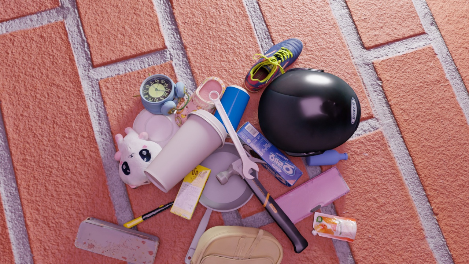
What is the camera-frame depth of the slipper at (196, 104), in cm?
100.3
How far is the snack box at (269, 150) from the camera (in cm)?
100.3
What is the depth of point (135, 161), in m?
0.901
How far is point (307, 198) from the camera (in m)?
0.981
